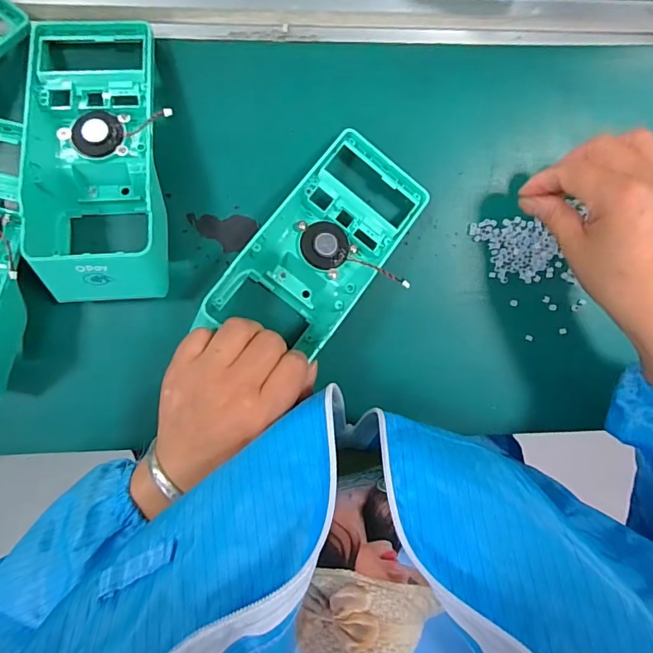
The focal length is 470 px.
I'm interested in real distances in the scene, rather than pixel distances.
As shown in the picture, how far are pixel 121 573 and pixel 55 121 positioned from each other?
0.955ft

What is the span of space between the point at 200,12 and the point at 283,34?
0.06 m

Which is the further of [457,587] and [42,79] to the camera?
[42,79]

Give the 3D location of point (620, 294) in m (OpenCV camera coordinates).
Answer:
(0.176, -0.019, 0.280)

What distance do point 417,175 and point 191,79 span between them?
180mm

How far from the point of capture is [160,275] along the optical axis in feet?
1.02

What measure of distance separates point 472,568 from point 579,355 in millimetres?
220

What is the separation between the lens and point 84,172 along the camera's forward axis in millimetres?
321

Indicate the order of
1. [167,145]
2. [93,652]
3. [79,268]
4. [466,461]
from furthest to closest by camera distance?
[167,145] → [79,268] → [466,461] → [93,652]

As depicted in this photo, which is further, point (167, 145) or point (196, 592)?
point (167, 145)

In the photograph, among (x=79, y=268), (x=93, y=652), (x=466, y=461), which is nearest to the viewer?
(x=93, y=652)

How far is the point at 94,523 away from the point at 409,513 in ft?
0.62

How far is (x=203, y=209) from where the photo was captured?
0.34 meters

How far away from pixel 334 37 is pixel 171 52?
4.68 inches

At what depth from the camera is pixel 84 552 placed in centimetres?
27.5

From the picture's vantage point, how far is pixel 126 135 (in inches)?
12.47

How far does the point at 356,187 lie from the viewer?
13.92 inches

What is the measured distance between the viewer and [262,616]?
7.74 inches

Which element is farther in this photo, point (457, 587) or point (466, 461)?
point (466, 461)

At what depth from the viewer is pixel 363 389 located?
1.129 ft

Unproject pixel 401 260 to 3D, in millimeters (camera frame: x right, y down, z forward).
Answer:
(57, -50, 353)

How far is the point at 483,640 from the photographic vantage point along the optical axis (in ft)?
0.62

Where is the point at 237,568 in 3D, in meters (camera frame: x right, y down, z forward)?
(-0.043, 0.116, 0.222)
